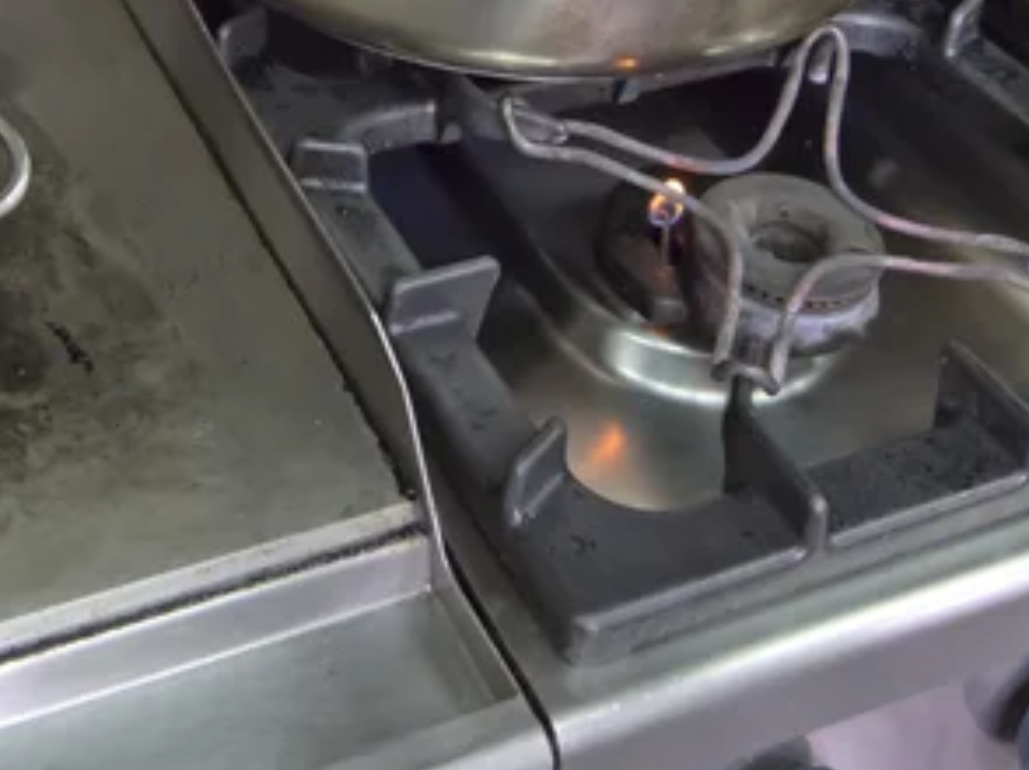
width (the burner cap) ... 0.10 metres
